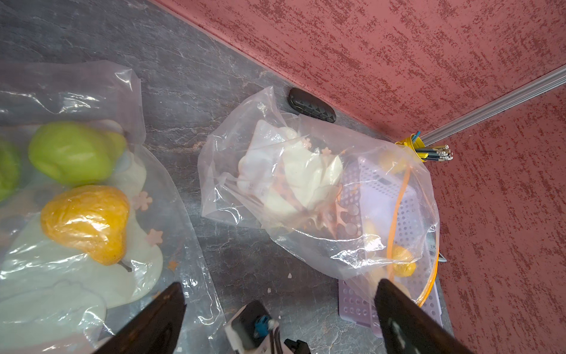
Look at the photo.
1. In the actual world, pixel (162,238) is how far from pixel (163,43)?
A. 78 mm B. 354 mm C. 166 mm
B.
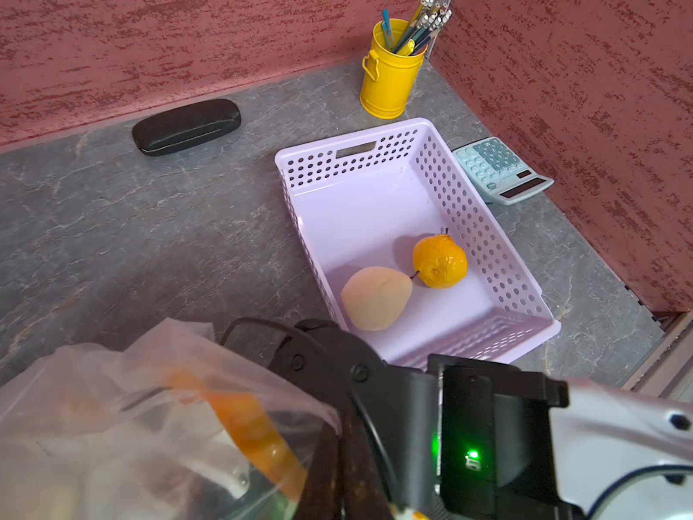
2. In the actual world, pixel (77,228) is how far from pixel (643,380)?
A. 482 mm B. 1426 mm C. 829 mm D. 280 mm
C.
